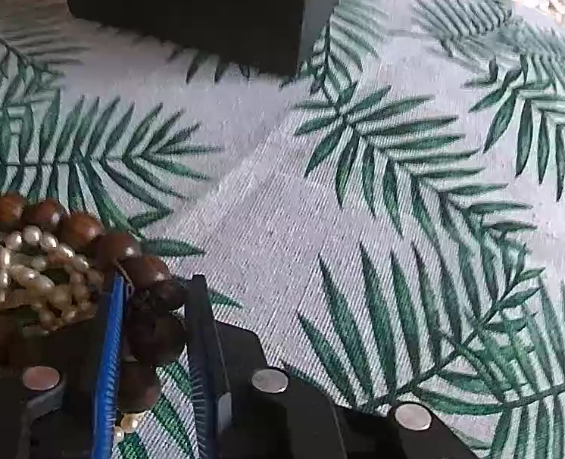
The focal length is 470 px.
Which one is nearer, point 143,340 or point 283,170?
point 143,340

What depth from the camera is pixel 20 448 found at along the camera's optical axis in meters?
0.056

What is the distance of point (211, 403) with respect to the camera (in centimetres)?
7.8

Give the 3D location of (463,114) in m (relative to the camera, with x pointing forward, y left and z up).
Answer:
(0.202, -0.087, 0.049)

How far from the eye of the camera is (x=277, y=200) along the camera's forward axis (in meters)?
0.161

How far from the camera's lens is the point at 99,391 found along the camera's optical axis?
0.074m

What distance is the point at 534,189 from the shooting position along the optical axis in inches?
7.19

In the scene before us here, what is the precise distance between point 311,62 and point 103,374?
0.568 ft

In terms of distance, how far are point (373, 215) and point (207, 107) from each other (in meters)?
0.078

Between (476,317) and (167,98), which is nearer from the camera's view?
(476,317)

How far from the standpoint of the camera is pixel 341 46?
218 millimetres

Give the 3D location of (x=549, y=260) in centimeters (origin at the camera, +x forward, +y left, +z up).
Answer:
(16.4, -10.8, -1.5)

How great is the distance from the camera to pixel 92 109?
0.572 ft

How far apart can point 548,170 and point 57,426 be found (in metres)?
0.211

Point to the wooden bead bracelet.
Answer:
[5,225]

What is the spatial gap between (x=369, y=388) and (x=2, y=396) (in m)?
0.098

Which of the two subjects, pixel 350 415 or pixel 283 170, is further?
pixel 283 170

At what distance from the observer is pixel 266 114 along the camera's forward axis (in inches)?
7.23
